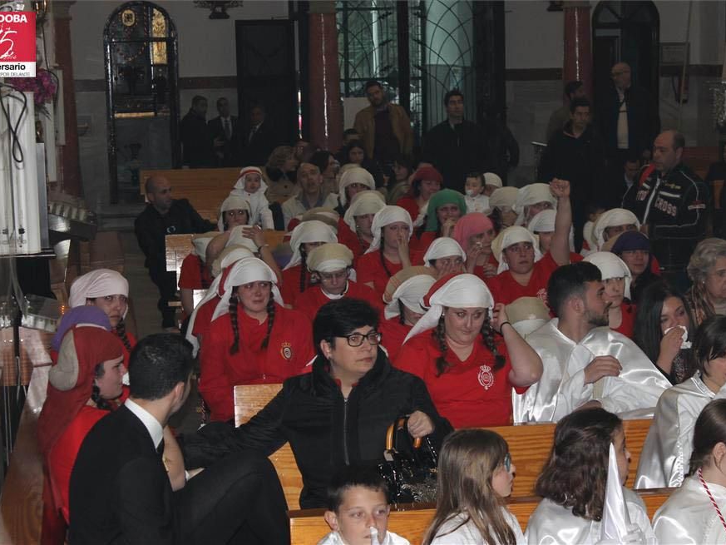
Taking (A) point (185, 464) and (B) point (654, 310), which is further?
(B) point (654, 310)

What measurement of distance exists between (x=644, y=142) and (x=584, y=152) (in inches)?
79.2

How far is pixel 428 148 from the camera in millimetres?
13279

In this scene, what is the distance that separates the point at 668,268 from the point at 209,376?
409cm

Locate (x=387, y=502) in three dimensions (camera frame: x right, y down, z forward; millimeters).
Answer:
(87, 799, 4273)

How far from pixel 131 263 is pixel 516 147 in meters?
5.17

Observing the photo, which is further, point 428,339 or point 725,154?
point 725,154

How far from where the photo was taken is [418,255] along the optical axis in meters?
9.26

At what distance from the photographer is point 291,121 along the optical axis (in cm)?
1905

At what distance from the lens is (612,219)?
8.73 metres

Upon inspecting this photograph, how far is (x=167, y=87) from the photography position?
19.7m

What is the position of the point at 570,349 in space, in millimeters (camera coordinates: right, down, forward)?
(1052, 391, 6232)

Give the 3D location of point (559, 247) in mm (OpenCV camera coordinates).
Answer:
(1329, -169, 8340)

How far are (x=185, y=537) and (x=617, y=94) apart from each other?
9742 millimetres

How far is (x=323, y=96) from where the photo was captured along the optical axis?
17470 mm

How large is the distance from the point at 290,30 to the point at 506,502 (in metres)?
15.3

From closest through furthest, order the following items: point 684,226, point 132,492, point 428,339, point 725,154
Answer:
point 132,492 < point 428,339 < point 684,226 < point 725,154

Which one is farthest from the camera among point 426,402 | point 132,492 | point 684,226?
point 684,226

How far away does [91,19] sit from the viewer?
63.2 ft

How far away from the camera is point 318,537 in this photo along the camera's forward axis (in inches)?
172

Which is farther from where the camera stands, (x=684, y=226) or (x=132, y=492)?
(x=684, y=226)

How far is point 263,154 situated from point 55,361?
12.2 metres

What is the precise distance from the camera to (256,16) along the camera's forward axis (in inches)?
767
